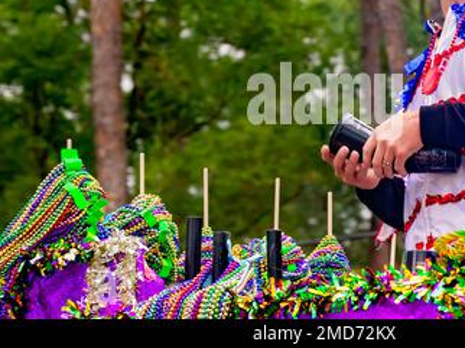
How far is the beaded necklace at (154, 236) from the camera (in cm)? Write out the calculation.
Endpoints: (107, 214), (176, 278)
Real size ≈ 27.7 cm
Size in pixels = √((176 − 107)² + (278 − 214)²) = 94 px
Focal length ≈ 2210 px
Depth = focal length × real size ÷ size in pixels = 2210 × 27.7 ÷ 94 = 651.2 cm
